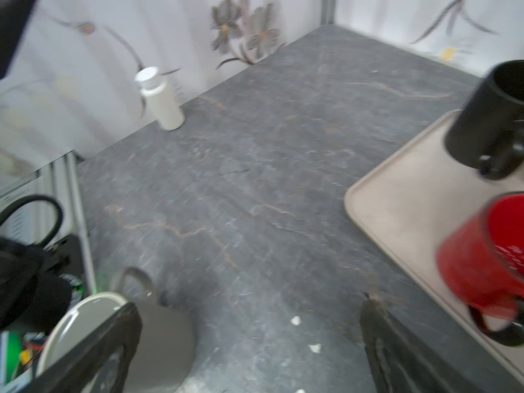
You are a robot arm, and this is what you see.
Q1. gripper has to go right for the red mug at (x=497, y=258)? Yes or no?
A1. Yes

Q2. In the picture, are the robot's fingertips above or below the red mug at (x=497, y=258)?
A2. Below

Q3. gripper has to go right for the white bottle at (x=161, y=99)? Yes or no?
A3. No

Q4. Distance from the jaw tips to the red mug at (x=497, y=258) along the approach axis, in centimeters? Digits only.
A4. 6.8

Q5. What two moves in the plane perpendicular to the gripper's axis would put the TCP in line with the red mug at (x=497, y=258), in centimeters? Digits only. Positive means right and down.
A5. [19.6, 3.6]

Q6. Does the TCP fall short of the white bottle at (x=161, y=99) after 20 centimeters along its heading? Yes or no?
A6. Yes

